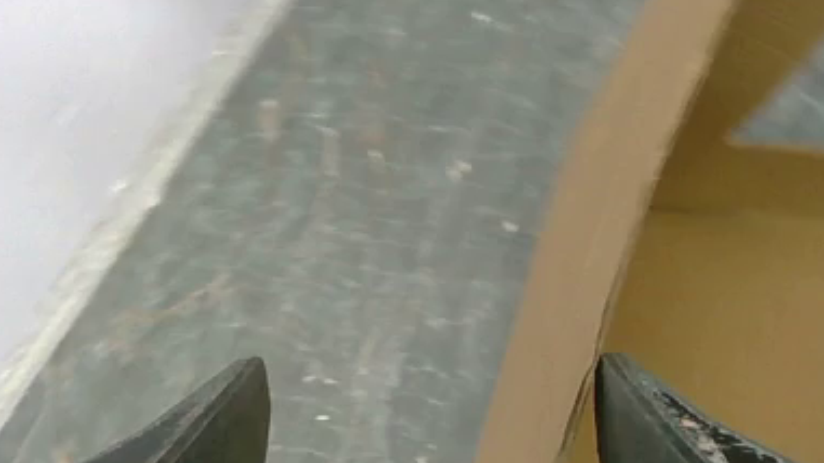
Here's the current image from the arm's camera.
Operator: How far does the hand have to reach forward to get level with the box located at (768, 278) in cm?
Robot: 17 centimeters
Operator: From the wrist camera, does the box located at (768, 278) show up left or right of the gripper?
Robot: right
